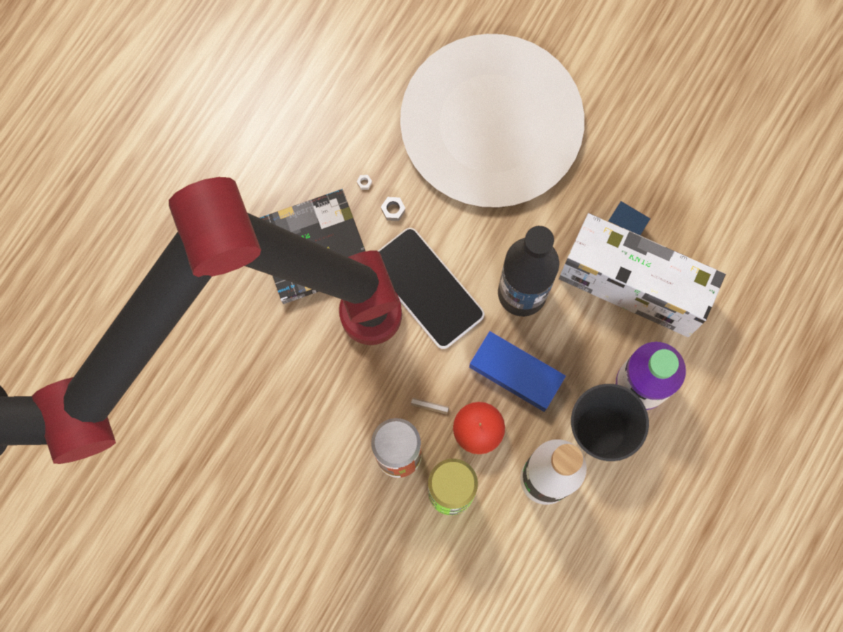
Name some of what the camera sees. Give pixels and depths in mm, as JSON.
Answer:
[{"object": "phone", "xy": [429, 289], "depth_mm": 1465}, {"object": "cup", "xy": [610, 422], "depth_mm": 1434}]

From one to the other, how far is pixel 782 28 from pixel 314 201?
24.90 inches

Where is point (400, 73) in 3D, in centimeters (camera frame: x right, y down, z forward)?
(-2.7, -30.5, 153.4)

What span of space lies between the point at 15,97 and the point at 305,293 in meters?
0.450

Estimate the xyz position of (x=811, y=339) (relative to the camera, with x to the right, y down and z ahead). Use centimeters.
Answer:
(46.5, 2.8, 145.8)

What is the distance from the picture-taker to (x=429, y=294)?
146.4 cm

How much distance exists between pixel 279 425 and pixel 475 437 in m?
0.236

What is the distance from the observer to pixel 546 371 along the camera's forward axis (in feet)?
4.670

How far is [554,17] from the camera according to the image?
1.549 metres

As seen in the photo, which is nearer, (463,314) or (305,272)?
(305,272)

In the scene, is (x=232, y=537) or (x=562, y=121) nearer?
(x=232, y=537)

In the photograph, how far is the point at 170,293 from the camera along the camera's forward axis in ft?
3.201

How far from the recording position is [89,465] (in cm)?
143.1

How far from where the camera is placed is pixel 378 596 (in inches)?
55.00

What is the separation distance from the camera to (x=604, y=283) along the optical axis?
1406 millimetres

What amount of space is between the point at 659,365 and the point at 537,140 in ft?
1.162

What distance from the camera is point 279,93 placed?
1.529 metres
